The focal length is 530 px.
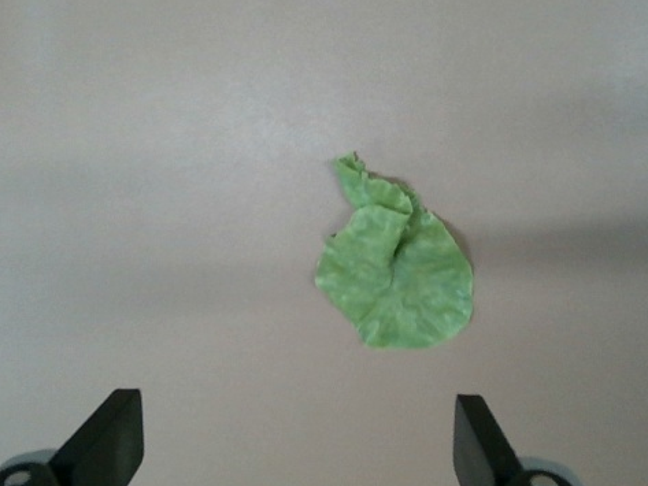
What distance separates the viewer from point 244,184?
398mm

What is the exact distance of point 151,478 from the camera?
0.48 metres

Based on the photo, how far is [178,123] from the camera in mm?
401

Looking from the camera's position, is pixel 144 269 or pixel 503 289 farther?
pixel 144 269

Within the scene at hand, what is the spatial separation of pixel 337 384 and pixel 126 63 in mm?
295

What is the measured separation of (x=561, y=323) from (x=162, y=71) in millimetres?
341

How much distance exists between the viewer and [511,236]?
0.36 m

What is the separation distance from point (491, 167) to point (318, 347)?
18.5 cm

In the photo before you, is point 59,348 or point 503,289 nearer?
point 503,289

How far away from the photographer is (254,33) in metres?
0.37

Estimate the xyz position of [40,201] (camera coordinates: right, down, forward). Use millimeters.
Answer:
(-238, -35, 446)

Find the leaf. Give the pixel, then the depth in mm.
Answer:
(397, 275), 383 mm

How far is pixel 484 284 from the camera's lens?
372mm

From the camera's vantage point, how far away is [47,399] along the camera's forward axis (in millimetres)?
490

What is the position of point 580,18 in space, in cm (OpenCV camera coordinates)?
(16.0, -14.0, 32.0)

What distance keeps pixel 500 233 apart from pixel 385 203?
8.1 cm

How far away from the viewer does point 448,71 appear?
0.35m
